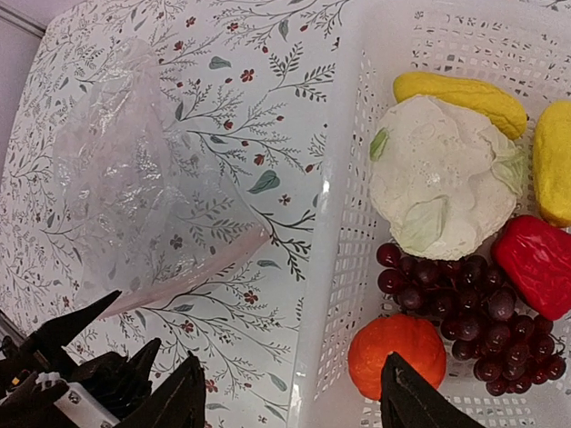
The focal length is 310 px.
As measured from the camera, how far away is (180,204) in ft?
1.086

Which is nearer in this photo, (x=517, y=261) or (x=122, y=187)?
(x=517, y=261)

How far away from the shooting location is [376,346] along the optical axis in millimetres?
198

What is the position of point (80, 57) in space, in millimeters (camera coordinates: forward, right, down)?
(426, -372, -282)

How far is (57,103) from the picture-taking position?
43.5cm

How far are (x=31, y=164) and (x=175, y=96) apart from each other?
0.368m

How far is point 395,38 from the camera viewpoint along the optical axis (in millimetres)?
204

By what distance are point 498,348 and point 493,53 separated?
226mm

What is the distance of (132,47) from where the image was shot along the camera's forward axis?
382 millimetres

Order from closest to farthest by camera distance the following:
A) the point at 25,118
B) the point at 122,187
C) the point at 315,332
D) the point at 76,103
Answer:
1. the point at 315,332
2. the point at 122,187
3. the point at 76,103
4. the point at 25,118

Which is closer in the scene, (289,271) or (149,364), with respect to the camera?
(149,364)

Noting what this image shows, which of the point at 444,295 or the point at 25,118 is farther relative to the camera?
the point at 25,118

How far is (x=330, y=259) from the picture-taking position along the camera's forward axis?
17.7 centimetres

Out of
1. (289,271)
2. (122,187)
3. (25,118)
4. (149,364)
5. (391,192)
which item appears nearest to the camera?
(391,192)

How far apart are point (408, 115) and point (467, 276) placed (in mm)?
128

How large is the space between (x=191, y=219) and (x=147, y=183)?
81mm

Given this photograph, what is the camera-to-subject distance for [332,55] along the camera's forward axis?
291mm

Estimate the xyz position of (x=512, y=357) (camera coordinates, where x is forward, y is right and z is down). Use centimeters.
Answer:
(16.2, 16.0, 10.2)

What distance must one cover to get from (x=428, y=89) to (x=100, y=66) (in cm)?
47.5

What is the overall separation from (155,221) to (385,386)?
316mm

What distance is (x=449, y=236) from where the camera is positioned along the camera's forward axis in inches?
6.92

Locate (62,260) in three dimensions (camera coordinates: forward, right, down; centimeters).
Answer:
(39.6, -35.0, 7.3)

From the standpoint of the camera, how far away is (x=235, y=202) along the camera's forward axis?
31.1 cm
